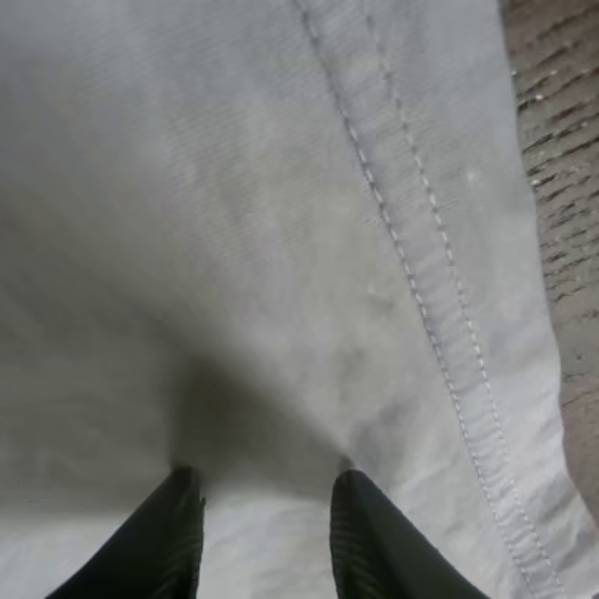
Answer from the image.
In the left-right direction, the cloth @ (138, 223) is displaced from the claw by 1.5 centimeters left.
